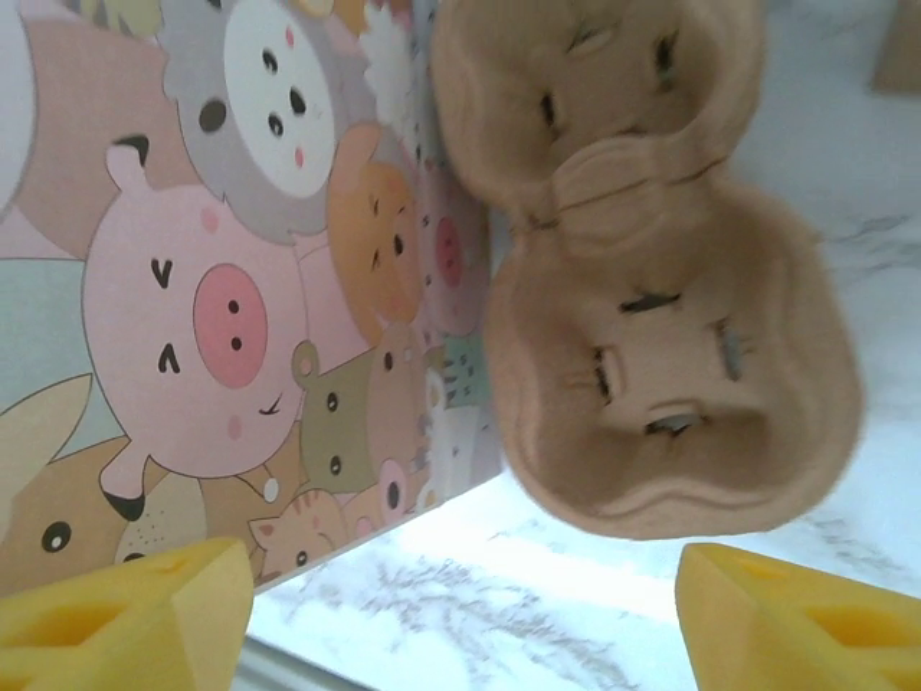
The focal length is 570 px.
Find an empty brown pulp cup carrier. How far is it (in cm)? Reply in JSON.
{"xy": [648, 331], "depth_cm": 21.0}
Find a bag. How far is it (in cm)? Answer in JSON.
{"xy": [218, 288], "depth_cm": 12.2}
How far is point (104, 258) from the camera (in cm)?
10.0
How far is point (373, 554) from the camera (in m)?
0.296
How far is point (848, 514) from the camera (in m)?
0.200
